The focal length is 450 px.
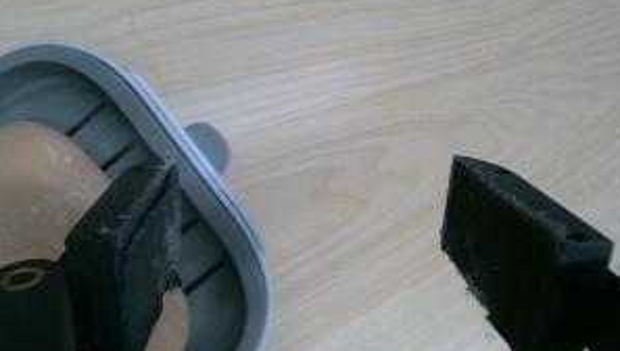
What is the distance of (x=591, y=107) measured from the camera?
35.6cm

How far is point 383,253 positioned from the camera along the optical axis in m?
0.233

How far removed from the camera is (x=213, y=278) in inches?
5.84

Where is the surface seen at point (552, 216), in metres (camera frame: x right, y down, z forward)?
(0.038, 0.006, 0.075)

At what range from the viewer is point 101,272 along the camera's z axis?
0.065 metres

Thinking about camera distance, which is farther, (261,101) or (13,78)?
(261,101)

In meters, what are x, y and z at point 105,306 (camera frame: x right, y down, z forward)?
(-0.031, 0.020, 0.066)

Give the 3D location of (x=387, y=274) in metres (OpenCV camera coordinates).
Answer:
(0.038, 0.049, 0.230)

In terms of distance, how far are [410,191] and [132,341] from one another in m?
0.203

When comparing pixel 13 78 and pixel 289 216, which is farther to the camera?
pixel 289 216

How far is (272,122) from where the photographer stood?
229 mm

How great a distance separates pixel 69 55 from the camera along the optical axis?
13.6 cm

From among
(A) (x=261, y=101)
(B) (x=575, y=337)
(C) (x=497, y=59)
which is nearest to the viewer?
(B) (x=575, y=337)

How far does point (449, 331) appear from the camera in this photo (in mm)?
237

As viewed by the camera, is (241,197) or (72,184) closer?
(72,184)

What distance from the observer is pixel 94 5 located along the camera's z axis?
20.6cm

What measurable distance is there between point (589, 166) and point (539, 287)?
0.304m

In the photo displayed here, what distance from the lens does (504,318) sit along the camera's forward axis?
8.3cm

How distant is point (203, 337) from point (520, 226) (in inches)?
4.19

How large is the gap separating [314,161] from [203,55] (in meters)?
0.078

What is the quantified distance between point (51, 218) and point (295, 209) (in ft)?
0.395

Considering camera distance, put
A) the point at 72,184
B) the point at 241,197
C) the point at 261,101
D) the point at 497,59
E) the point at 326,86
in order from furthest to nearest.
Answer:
the point at 497,59 → the point at 326,86 → the point at 261,101 → the point at 241,197 → the point at 72,184

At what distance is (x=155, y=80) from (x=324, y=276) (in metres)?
0.123
